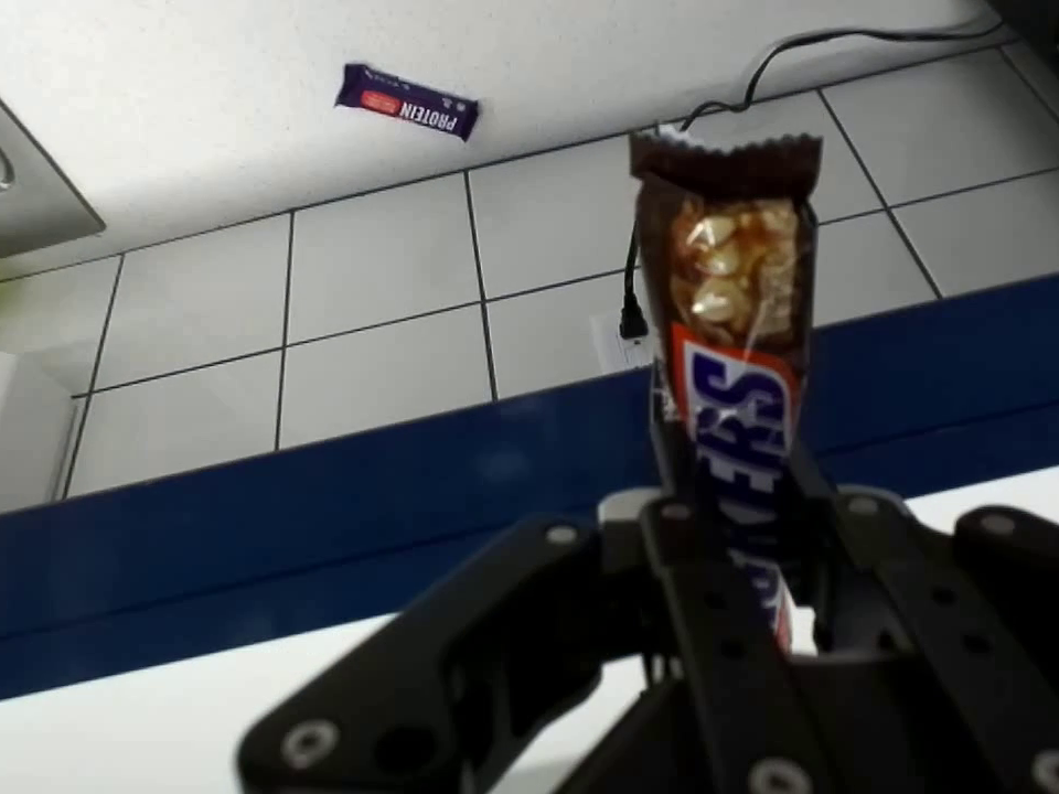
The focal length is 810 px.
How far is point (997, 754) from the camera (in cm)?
7.2
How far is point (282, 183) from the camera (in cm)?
88.6
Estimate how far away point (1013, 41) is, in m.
0.891
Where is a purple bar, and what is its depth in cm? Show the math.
Position in the image: (405, 102)
Edge pixels: (342, 82), (477, 120)
Size in pixels = sqrt((477 - 342)^2 + (120 - 82)^2) = 140 px
Physical size: about 13.9 cm
Depth = focal length * physical size / size in pixels = 810 * 13.9 / 140 = 80.4 cm
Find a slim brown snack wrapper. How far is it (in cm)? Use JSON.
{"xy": [738, 266], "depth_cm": 13.3}
